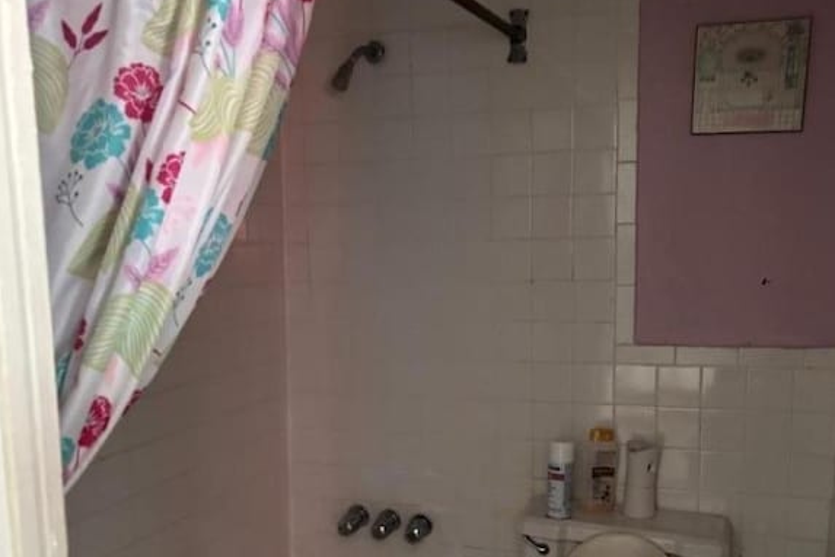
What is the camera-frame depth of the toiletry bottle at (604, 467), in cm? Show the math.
Opposite edges: (603, 424), (603, 510)
Real size across the line of sight ≈ 22.7 cm
Apparent size = 510 − 424 = 86 px
Focal length ≈ 880 px
Distance from the camera = focal length × real size / apparent size = 880 × 22.7 / 86 = 232.3 cm
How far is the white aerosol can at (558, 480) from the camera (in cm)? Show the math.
Opposite edges: (562, 440), (557, 519)
Real size across the line of sight ≈ 20.6 cm
Apparent size = √((562 − 557)² + (519 − 440)²) = 79 px
Distance from the camera = focal length × real size / apparent size = 880 × 20.6 / 79 = 229.5 cm
